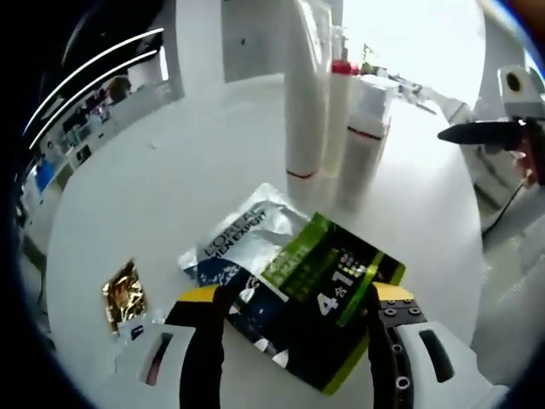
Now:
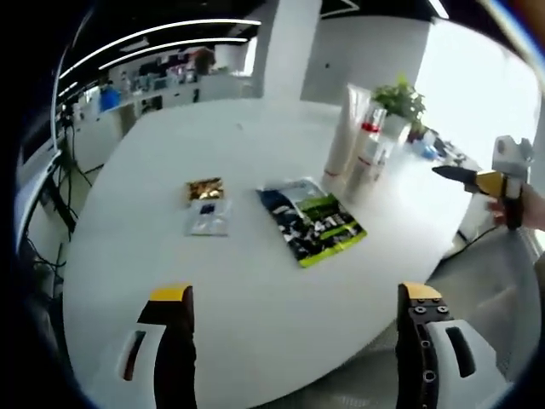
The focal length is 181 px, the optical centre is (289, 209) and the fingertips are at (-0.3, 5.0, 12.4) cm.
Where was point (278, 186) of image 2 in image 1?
[219, 240]
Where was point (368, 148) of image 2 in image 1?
[363, 105]
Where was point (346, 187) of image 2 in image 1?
[337, 186]
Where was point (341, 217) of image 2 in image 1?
[355, 259]
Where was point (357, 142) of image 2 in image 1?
[332, 103]
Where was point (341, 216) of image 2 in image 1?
[354, 256]
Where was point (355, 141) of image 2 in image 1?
[328, 102]
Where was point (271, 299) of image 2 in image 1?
out of view
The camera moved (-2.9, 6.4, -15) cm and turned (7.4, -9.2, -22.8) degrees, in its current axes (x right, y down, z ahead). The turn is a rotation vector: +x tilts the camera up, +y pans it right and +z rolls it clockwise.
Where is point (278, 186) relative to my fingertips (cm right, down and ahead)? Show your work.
In image 1: (219, 240)
Lens distortion: small
Without the rotation = (219, 240) rotated by (-7.4, 9.2, 22.8) degrees = (238, 238)
Shift in y = 238 - 186 = 52 px
Pixels from centre = 238 - 209 = 29 px
Depth = (focal length · move down - pixels from centre · move ahead) / shift = (181 · 6.4 - 29 · (-15)) / 52 = (1158.4 - (-435)) / 52 = 1593.4 / 52 = 30.6 cm
Right of the camera ≈ -1.9 cm
Down from the camera ≈ -4.1 cm
Offset = (right, down, depth) - fingertips = (-1.9, -4.1, 30.6) - (-0.3, 5.0, 12.4) = (-1.6, -9.1, 18.2) cm
Between the fingers? no
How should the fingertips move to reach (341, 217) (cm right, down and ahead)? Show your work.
In image 1: (355, 259)
Lens distortion: small
Without the rotation = (355, 259) rotated by (-7.4, 9.2, 22.8) degrees = (361, 320)
Shift in y = 320 - 217 = 103 px
Pixels from centre = 320 - 209 = 111 px
Depth = (focal length · move down - pixels from centre · move ahead) / shift = (181 · 6.4 - 111 · (-15)) / 103 = (1158.4 - (-1665)) / 103 = 2823.4 / 103 = 27.4 cm
Right of the camera ≈ 8.1 cm
Down from the camera ≈ 1.2 cm
Offset = (right, down, depth) - fingertips = (8.1, 1.2, 27.4) - (-0.3, 5.0, 12.4) = (8.4, -3.8, 15.0) cm
Between the fingers? no
